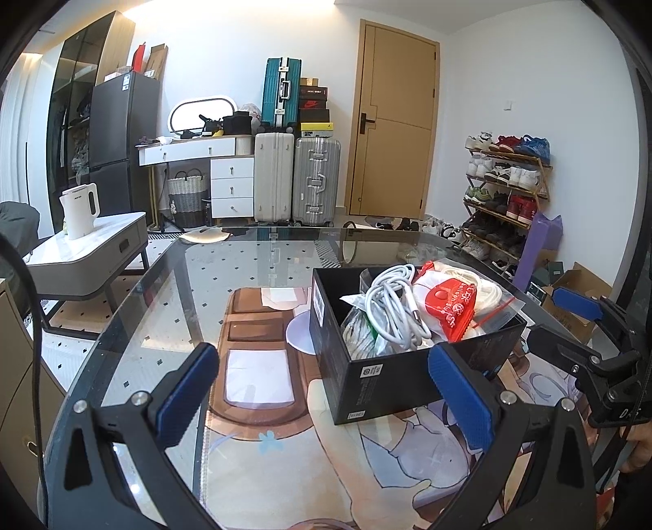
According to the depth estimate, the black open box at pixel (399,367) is 137 mm from the camera.
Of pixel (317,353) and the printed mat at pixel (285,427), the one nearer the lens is the printed mat at pixel (285,427).
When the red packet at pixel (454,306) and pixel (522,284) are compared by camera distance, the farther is pixel (522,284).
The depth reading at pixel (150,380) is 170 mm.
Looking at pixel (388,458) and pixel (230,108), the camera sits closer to pixel (388,458).
